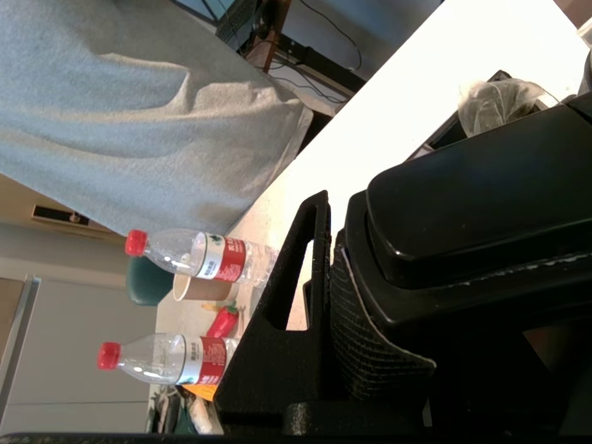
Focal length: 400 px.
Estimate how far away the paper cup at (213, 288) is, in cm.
69.4
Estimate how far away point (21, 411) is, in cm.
154.4
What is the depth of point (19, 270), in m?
1.955
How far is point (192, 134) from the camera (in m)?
0.661
